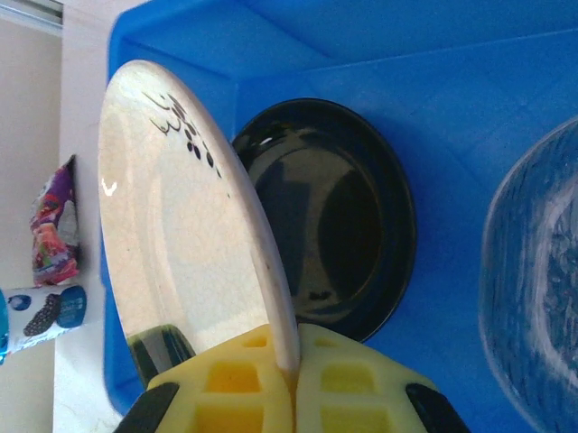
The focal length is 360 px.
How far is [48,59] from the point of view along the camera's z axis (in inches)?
21.45

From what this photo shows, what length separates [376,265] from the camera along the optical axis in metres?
0.189

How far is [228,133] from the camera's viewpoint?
0.879ft

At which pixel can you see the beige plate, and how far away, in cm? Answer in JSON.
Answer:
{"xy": [181, 225], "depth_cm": 14.6}

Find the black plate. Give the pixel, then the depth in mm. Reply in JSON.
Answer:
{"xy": [334, 216], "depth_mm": 204}

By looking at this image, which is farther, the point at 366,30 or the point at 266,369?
the point at 366,30

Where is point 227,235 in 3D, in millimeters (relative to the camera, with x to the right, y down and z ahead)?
(-21, 7, 122)

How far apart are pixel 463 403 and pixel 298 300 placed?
10.3cm

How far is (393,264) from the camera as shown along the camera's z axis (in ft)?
0.583

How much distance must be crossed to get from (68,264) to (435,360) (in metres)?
0.434

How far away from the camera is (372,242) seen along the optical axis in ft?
0.628

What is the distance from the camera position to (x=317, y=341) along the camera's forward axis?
7.9 cm

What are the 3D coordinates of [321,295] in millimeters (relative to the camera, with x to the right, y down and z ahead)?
(20, 47, 211)

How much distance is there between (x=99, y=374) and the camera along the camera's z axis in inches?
18.09

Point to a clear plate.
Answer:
(533, 271)

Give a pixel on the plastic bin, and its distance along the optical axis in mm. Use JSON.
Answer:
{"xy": [470, 54], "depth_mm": 170}

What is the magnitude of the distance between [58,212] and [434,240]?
0.454 m

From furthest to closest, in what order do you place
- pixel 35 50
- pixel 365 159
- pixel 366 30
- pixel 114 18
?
1. pixel 35 50
2. pixel 114 18
3. pixel 365 159
4. pixel 366 30

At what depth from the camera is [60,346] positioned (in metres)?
0.543

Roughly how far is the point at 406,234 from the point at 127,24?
7.46 inches

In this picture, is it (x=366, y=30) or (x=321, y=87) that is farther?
(x=321, y=87)
